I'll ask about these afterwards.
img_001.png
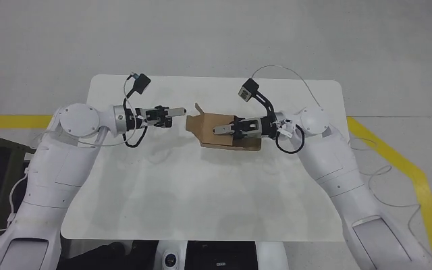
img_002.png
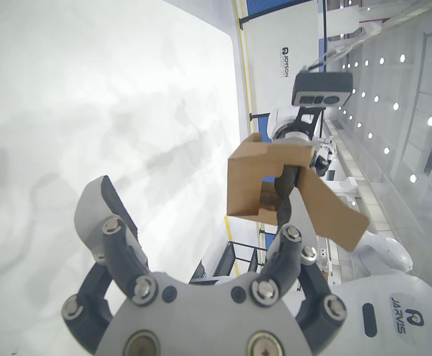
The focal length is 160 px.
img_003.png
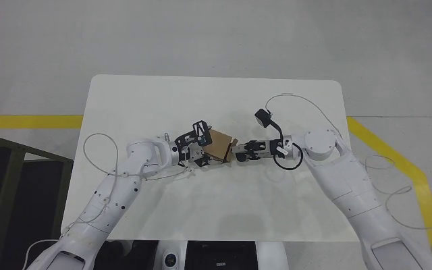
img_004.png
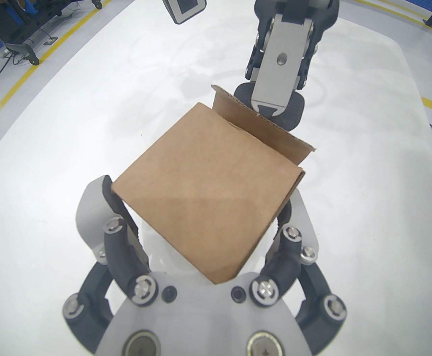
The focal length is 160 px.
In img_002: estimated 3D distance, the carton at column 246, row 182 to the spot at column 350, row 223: 3.9 inches
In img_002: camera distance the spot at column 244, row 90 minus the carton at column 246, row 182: 95.1 inches
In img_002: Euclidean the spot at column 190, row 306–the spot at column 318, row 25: 125.1 inches
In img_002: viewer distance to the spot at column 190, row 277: 17.0 inches
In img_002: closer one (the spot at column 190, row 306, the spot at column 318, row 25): The spot at column 190, row 306
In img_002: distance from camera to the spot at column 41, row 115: 5.7 inches
